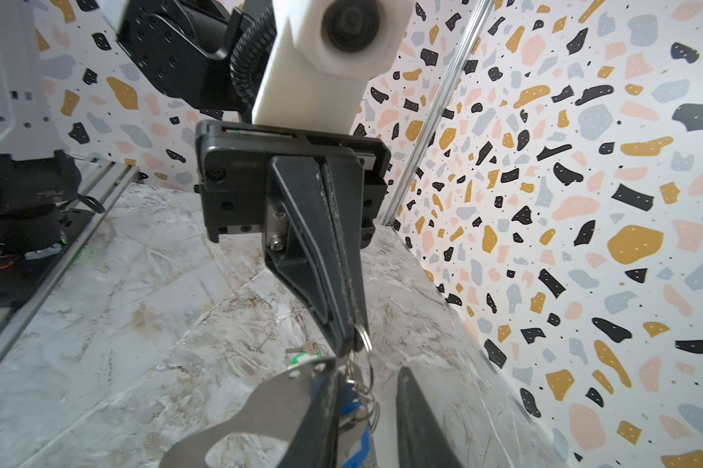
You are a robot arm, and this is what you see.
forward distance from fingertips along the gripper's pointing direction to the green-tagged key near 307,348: 23.4cm
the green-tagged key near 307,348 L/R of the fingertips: left
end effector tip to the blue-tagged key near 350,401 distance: 0.8cm
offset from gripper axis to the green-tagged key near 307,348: 9.4cm to the left, then 25.7cm down
